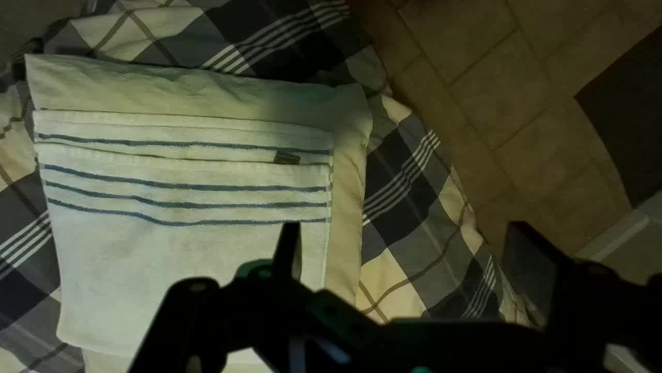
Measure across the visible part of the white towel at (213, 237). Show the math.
Real span ≈ 37.6 cm
Edge pixels: (53, 232), (327, 241)
Span in the image = √((327 − 53)² + (241 − 232)²) = 274 px
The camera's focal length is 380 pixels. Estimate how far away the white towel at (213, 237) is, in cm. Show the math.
Distance from the camera = focal length × real span / span in the image = 380 × 37.6 / 274 = 52.1 cm
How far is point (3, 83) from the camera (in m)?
0.610
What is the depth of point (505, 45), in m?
1.266
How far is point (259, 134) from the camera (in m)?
0.486
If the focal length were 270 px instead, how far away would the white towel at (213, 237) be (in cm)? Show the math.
Distance from the camera = focal length × real span / span in the image = 270 × 37.6 / 274 = 37.1 cm
